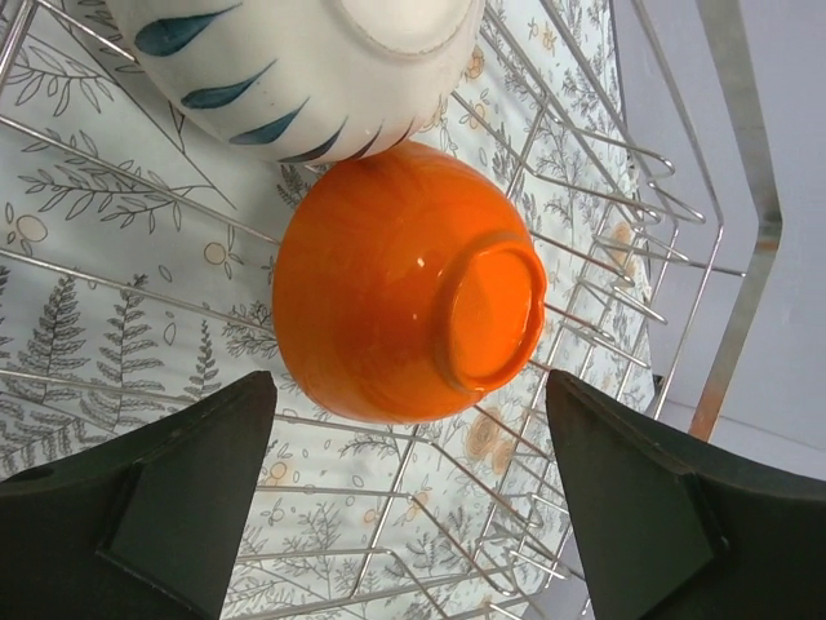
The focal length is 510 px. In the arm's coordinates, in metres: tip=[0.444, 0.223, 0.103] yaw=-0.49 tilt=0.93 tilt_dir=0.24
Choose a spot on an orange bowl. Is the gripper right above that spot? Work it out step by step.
Orange bowl: pixel (407, 304)
Spot straight below the gripper: (384, 370)
Gap right in the image ~ 0.006 m
Gap up in the image ~ 0.021 m
Image right, in the arm's axes = (cos(yaw), sin(yaw)) = (cos(-0.49), sin(-0.49)) = (0.882, -0.471)
Image up, in the arm's axes = (-sin(yaw), cos(yaw)) = (0.471, 0.882)
Move = gap right * image right + gap up * image up = 0.006 * (0.882, -0.471) + 0.021 * (0.471, 0.882) = (0.015, 0.016) m
New position = tip + move = (0.444, 0.223) + (0.015, 0.016) = (0.459, 0.239) m
Length of the move = sqrt(0.015**2 + 0.016**2) = 0.022 m
Lined up (within 0.02 m)? 0.022 >= 0.02, so no
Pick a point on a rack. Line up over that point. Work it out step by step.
Rack: pixel (389, 517)
Spot straight below the gripper: (384, 370)
Gap right in the image ~ 0.070 m
Gap up in the image ~ -0.142 m
Image right, in the arm's axes = (cos(yaw), sin(yaw)) = (cos(-0.49), sin(-0.49)) = (0.882, -0.471)
Image up, in the arm's axes = (-sin(yaw), cos(yaw)) = (0.471, 0.882)
Move = gap right * image right + gap up * image up = 0.070 * (0.882, -0.471) + (-0.142) * (0.471, 0.882) = (-0.005, -0.158) m
New position = tip + move = (0.444, 0.223) + (-0.005, -0.158) = (0.439, 0.065) m
Length of the move = sqrt((-0.005)**2 + (-0.158)**2) = 0.158 m
Lined up before the move (within 0.02 m)? 0.158 >= 0.02, so no
